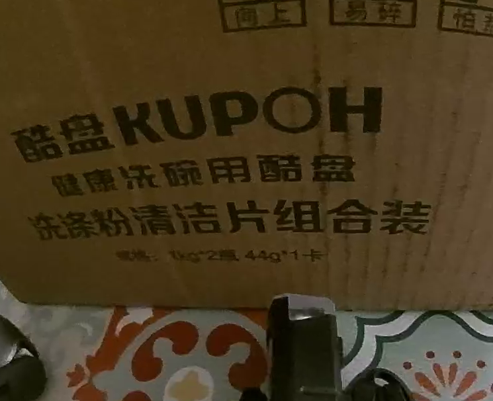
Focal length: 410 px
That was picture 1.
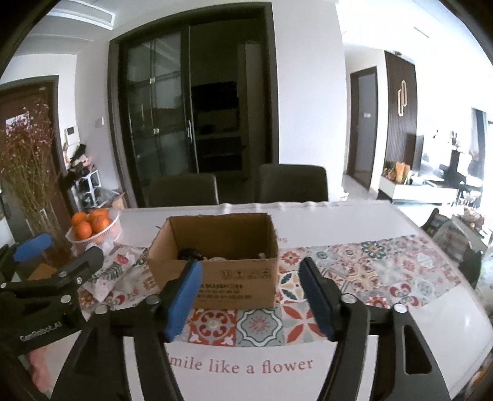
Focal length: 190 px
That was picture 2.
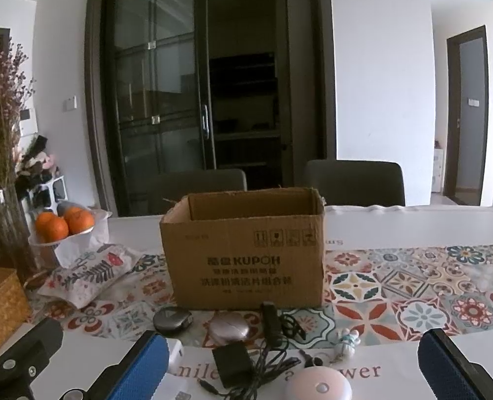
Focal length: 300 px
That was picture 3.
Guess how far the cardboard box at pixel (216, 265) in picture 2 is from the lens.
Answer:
28.3cm
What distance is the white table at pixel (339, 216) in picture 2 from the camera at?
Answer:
66.8cm
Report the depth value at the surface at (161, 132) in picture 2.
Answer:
149.6cm
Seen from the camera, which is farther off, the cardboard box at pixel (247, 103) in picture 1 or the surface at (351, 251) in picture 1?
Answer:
the surface at (351, 251) in picture 1
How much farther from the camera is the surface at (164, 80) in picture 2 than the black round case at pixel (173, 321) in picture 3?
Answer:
86.0cm
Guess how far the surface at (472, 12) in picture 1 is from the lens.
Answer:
6.6cm
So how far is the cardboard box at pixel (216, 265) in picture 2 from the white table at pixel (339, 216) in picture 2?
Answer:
55.5cm
